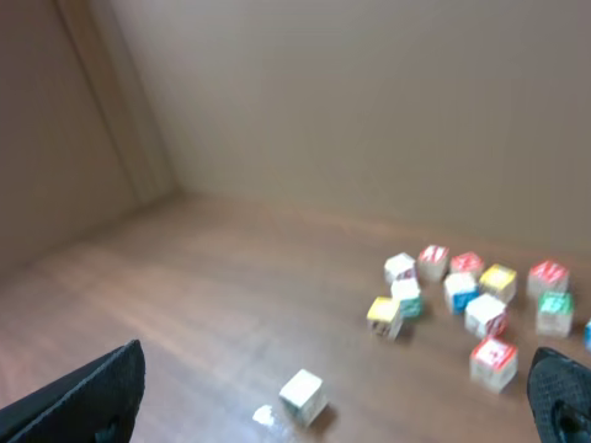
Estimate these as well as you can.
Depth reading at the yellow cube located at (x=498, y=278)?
0.464 metres

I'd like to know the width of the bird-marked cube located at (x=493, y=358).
0.043 metres

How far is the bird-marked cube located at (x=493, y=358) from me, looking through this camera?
0.367 metres

